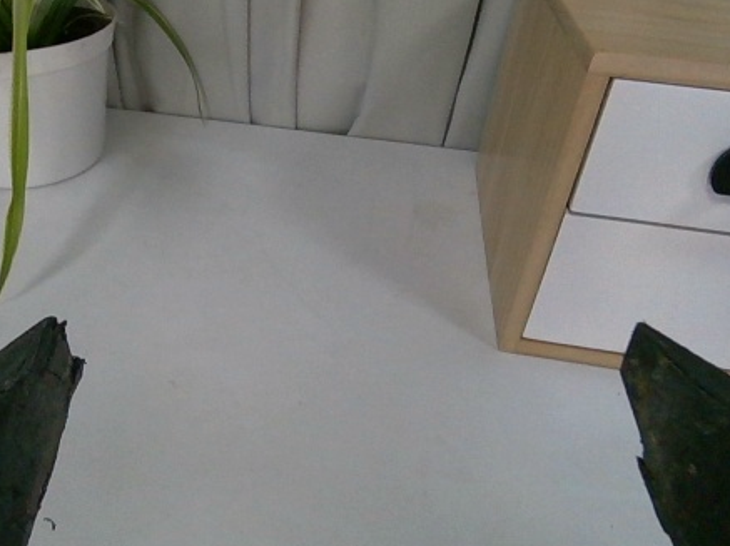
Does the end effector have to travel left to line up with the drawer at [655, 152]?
no
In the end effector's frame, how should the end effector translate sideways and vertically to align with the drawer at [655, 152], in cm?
Right 19.1 centimeters, then down 7.8 centimeters.
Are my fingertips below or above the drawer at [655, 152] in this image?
Below.
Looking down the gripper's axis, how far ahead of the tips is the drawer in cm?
Approx. 24.3 centimeters.
